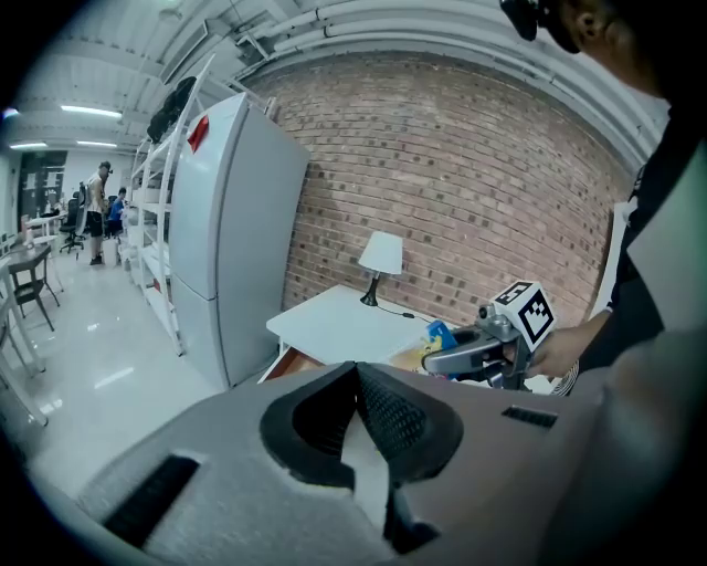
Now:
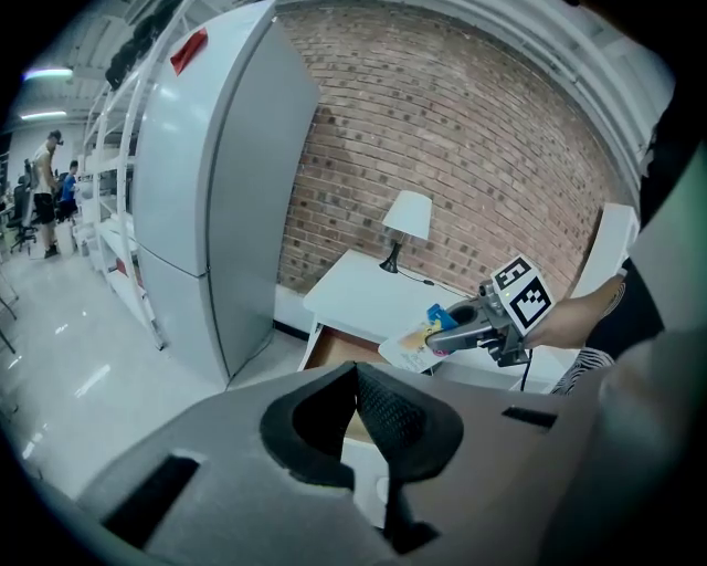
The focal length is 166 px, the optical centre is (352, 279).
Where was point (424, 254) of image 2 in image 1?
[408, 288]
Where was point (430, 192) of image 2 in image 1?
[407, 229]
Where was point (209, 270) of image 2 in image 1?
[217, 295]
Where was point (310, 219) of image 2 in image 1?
[308, 258]
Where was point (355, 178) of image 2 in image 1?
[341, 223]
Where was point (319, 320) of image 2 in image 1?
[286, 342]
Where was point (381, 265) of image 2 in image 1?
[361, 299]
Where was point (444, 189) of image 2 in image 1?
[421, 224]
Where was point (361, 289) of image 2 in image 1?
[325, 318]
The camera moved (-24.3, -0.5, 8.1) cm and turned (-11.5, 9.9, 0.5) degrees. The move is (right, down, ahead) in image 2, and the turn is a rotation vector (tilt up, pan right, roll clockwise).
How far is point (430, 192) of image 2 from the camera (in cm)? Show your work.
Match in image 1: (407, 229)
Lens distortion: too large to triangulate
Estimated depth: about 74.9 cm
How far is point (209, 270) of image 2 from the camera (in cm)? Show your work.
Match in image 1: (217, 295)
Lens distortion: too large to triangulate
Estimated depth: about 44.2 cm
